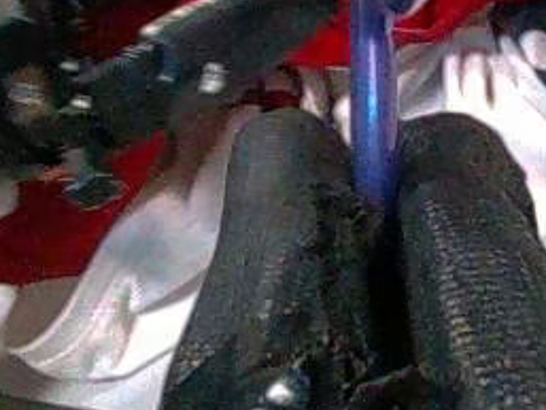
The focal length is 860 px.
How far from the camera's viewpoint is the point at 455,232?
0.234 feet

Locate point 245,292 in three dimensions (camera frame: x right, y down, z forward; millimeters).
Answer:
(-2, 7, 67)

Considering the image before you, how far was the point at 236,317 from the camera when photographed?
66 millimetres

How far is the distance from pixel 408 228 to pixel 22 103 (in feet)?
0.527

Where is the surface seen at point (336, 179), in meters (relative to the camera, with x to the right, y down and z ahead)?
(0.006, -0.003, 0.080)

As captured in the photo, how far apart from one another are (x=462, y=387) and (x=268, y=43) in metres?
0.171

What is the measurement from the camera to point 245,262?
0.070m

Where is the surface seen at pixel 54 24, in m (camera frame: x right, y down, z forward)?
(-0.056, -0.047, 0.218)

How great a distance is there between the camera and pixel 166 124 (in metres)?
0.228

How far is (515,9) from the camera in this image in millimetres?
247

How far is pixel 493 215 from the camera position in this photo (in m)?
0.073

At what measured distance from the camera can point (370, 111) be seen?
8.8 cm

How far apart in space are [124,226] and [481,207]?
9.24 inches

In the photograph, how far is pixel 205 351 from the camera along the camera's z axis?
6.6cm

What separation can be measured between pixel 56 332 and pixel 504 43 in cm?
18.2

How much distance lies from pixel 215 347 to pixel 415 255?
19mm

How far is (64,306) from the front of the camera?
0.325 meters
